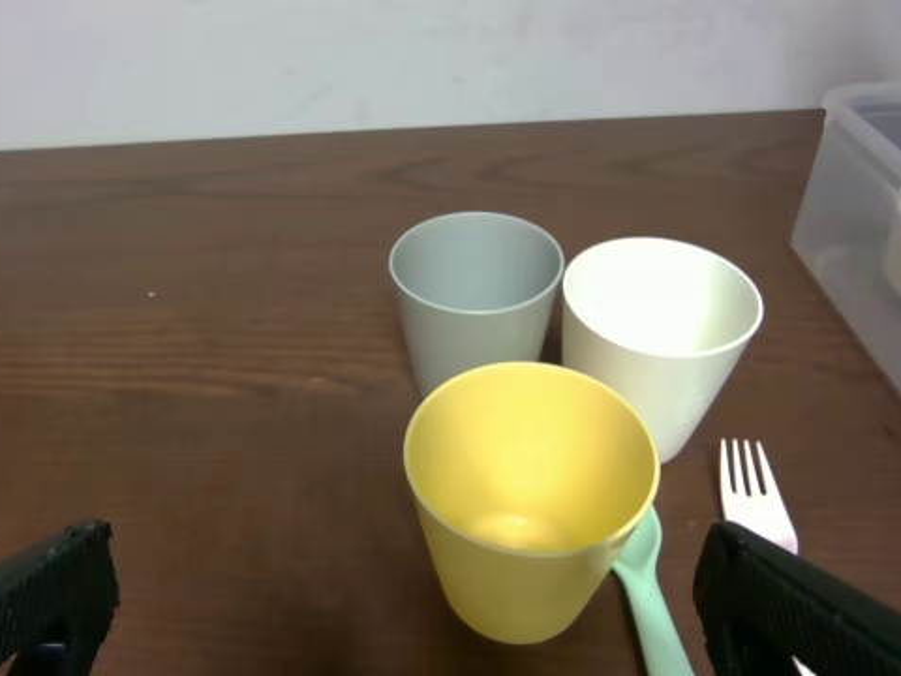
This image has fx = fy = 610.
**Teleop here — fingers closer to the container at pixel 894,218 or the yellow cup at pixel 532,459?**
the yellow cup

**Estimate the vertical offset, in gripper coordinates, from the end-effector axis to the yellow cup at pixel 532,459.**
down 7.5 cm

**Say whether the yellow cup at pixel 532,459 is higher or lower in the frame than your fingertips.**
higher

